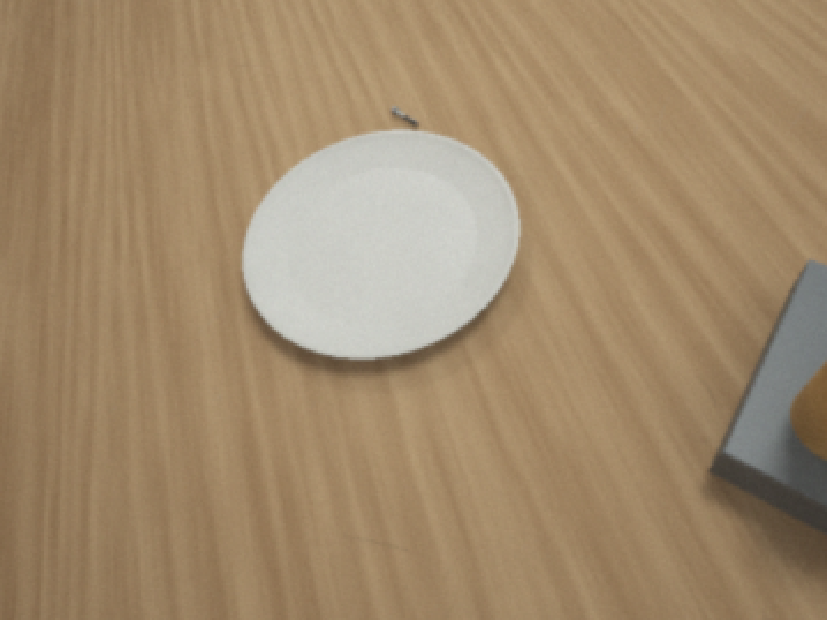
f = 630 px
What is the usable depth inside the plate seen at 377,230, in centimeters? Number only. 0.7
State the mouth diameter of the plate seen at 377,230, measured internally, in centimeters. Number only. 12.7
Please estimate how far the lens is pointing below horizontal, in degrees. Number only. 59
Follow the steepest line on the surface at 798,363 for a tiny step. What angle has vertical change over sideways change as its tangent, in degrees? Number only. 0
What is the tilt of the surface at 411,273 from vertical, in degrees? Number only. 90
